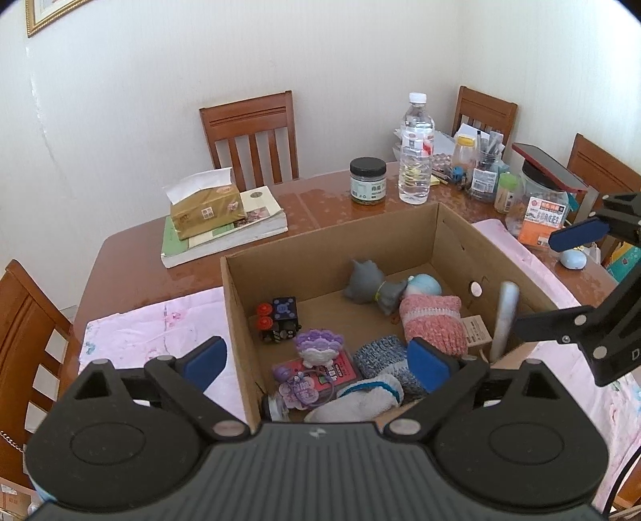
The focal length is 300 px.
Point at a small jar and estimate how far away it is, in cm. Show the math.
Position in the image: (368, 180)
Edges: (350, 180), (386, 180)
Apparent size = 386 - 350 = 36 px
Actual size ≈ 6.8 cm
Distance from the camera = focal length × actual size / apparent size = 300 × 6.8 / 36 = 56.7 cm
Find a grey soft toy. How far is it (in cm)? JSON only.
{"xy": [368, 286], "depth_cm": 35.8}
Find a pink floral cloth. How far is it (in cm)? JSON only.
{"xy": [174, 326], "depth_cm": 37.2}
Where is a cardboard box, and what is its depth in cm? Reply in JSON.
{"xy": [424, 239], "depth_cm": 39.5}
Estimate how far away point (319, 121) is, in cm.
122.9
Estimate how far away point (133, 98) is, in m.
0.895
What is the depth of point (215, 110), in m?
1.023
